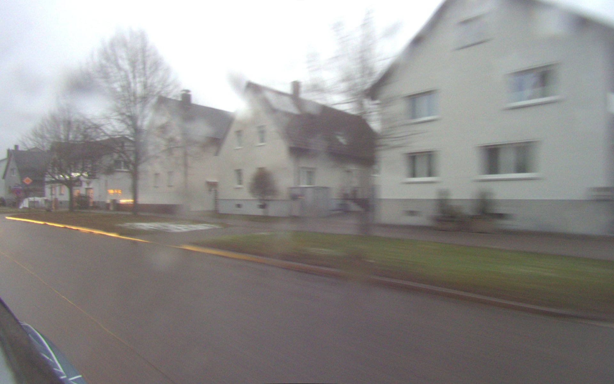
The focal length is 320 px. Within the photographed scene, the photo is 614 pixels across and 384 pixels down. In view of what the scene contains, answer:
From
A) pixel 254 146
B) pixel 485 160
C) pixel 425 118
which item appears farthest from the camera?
pixel 254 146

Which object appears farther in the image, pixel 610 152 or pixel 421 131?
pixel 421 131

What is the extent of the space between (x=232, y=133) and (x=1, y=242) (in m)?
15.4

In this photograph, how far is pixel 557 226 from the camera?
36.7 ft

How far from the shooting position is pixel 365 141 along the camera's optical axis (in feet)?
29.5

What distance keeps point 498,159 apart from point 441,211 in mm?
2930

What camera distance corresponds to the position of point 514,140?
12139mm

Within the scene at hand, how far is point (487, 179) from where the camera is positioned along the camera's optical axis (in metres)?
12.7

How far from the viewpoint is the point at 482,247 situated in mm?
8023

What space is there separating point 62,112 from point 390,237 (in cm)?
2969

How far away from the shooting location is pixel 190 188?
28475 millimetres

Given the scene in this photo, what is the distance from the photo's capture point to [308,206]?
19351 mm

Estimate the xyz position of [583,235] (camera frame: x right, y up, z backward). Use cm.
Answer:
(923, -143, -1049)

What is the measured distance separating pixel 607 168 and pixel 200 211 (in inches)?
950

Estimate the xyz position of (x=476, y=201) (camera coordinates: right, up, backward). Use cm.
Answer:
(706, -41, -1289)

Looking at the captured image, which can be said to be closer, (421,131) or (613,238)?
(613,238)

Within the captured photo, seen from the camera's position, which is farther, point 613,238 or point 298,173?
point 298,173

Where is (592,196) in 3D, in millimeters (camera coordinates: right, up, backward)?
(9627, -187, -10589)

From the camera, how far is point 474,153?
42.7 ft

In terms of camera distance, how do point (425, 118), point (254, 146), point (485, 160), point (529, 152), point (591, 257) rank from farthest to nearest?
point (254, 146) → point (425, 118) → point (485, 160) → point (529, 152) → point (591, 257)

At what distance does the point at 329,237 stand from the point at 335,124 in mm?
3352

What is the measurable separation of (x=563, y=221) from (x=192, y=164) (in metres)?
26.0

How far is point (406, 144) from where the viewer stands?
15.0 meters
